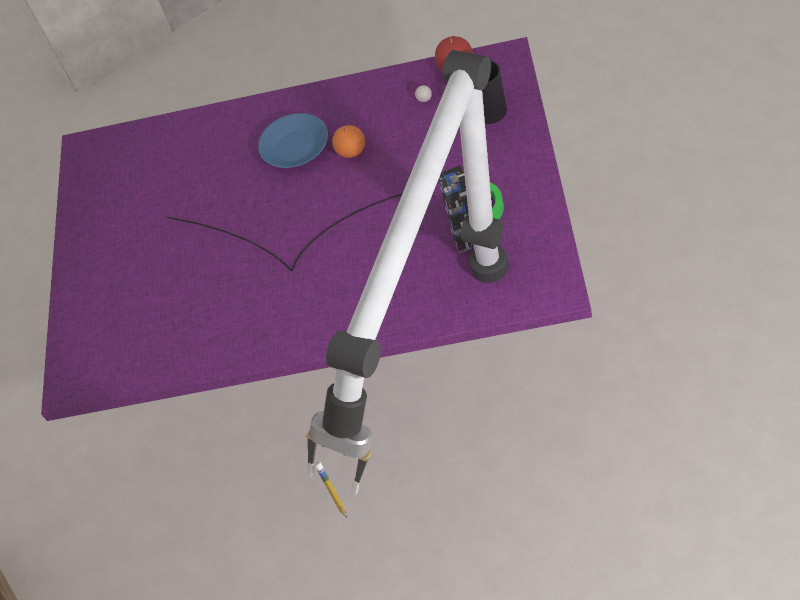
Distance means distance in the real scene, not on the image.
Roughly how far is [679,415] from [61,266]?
1.40 m

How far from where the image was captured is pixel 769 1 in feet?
11.55

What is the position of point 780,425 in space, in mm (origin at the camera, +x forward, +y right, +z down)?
(2789, 847, 279)

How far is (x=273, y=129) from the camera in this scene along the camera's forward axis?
252.2 cm

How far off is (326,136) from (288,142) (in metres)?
0.09

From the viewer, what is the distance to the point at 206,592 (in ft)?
9.25

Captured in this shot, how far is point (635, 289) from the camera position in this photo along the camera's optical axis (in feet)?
10.05

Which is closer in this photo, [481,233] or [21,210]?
[481,233]

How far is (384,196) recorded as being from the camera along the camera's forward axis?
7.840 feet

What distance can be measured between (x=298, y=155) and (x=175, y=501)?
0.96m

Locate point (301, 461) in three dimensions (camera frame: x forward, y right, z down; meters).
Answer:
(2.964, -0.233, 0.382)

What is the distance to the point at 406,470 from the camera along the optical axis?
289.9 centimetres

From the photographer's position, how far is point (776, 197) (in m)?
3.14

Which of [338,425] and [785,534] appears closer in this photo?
[338,425]

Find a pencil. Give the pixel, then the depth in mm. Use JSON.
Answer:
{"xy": [330, 488], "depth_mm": 1851}

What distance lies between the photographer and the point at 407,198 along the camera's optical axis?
1.79m

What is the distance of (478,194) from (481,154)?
0.08 meters

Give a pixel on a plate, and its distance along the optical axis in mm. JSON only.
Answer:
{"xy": [293, 140], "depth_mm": 2512}

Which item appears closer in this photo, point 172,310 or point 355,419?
point 355,419
